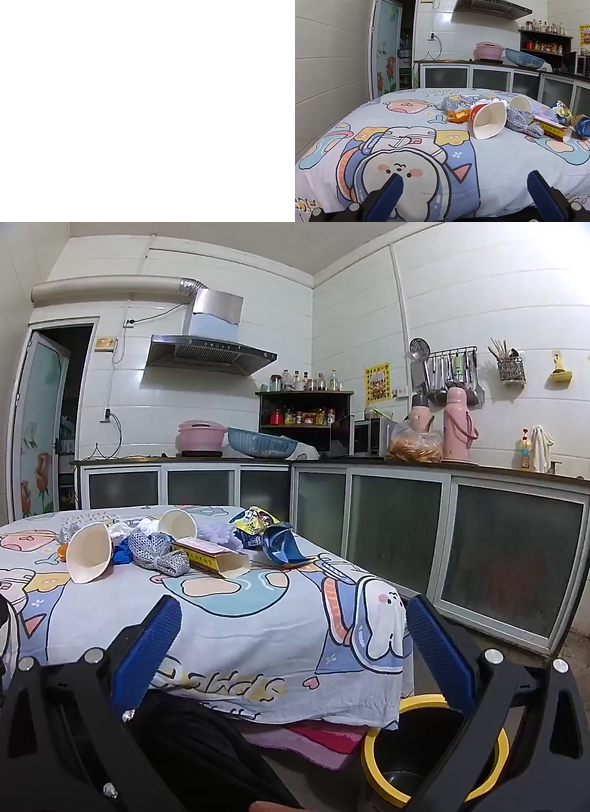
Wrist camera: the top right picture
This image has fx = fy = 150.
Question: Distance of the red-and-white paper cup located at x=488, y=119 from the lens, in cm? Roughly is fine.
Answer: 33 centimetres.

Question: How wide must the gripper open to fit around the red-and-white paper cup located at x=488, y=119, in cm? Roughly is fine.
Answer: 7 centimetres.

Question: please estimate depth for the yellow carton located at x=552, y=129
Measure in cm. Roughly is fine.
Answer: 32 centimetres.

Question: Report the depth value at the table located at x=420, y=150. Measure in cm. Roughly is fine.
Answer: 26 centimetres.

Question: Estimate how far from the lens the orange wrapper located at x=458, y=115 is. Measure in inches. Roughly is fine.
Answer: 16 inches.

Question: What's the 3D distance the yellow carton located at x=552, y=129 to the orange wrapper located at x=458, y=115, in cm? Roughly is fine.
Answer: 24 centimetres.

